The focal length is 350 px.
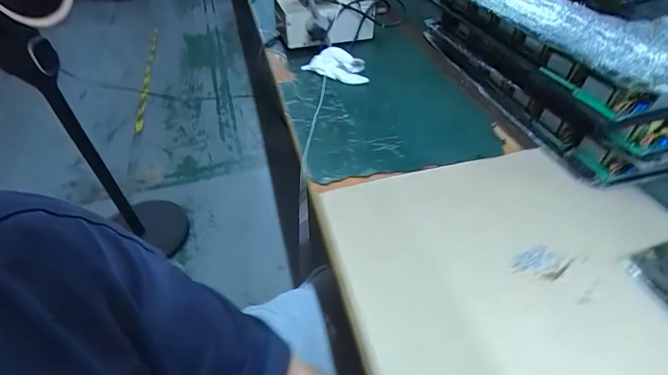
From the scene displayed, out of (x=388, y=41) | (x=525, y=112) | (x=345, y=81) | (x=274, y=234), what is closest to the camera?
(x=525, y=112)

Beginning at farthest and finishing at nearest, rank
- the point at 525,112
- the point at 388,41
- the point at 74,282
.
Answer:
1. the point at 388,41
2. the point at 525,112
3. the point at 74,282

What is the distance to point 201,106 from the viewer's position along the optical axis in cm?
170.0

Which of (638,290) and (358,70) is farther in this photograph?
(358,70)

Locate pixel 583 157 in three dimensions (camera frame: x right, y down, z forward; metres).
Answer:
(0.320, -0.039, 0.454)

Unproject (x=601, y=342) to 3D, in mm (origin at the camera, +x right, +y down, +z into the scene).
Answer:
(234, 135, 309)

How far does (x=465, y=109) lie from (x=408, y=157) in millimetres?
147

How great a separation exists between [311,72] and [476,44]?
0.297 m

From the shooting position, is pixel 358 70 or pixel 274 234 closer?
pixel 358 70

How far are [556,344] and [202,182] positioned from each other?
1.378 m

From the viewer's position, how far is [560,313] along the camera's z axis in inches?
12.83

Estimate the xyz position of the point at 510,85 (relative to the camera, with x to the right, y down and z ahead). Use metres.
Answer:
(0.263, -0.152, 0.525)

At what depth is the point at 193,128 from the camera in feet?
5.503

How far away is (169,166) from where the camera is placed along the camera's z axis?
61.22 inches

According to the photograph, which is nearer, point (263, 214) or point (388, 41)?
point (388, 41)

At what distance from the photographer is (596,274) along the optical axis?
1.117 ft

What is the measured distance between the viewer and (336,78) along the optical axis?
603mm

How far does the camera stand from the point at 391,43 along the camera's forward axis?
0.654 meters

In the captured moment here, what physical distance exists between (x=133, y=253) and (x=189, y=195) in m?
1.318

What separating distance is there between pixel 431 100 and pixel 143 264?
1.477 ft

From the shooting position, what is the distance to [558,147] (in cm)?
46.6

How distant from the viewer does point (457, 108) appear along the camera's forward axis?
0.537 meters

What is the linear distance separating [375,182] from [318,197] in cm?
7.3
